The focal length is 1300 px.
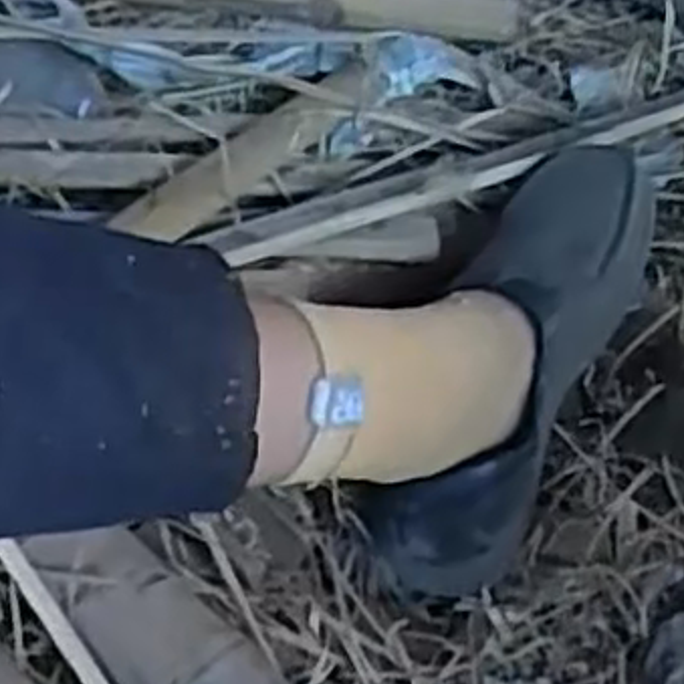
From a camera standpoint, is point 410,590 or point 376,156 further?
point 376,156

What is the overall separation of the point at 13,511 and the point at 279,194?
312mm

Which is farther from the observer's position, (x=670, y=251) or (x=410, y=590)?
(x=670, y=251)

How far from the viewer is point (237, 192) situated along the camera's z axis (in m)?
0.745

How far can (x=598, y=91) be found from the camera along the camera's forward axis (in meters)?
0.831

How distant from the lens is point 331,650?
61.7cm

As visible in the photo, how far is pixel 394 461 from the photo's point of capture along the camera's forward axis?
62.0cm

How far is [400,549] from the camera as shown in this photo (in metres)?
0.648

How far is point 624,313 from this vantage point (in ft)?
2.463

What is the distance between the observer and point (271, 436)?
0.581 m

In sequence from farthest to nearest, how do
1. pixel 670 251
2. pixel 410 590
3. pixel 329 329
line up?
1. pixel 670 251
2. pixel 410 590
3. pixel 329 329

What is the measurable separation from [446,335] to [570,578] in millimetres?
140

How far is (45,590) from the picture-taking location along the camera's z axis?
23.81 inches

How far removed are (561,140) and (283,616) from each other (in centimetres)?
32.7

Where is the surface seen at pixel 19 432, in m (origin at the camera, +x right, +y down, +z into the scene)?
(-0.116, 0.032, 0.486)

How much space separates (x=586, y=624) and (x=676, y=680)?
5.3cm

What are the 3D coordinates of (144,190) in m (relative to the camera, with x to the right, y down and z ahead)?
(-0.112, -0.086, 0.746)

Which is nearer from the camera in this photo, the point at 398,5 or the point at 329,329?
the point at 329,329

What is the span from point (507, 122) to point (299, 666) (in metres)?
0.381

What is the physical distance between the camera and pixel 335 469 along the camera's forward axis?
1.981 feet

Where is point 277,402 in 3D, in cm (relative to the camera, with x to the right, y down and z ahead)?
(-2.7, 2.6, 57.0)

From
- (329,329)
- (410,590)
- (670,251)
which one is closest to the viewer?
(329,329)

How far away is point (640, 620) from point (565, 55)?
0.392 m
